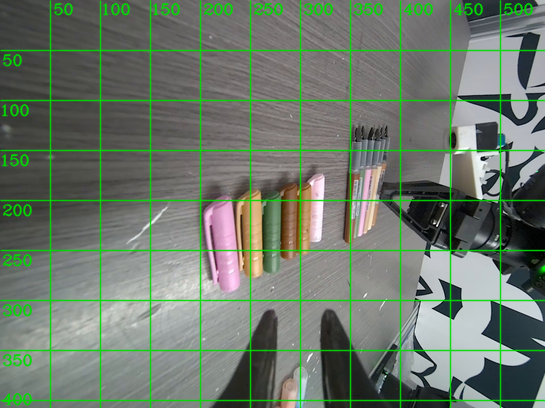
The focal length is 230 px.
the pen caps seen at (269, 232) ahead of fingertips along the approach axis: 7.7 cm
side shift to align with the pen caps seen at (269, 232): 1.9 cm left
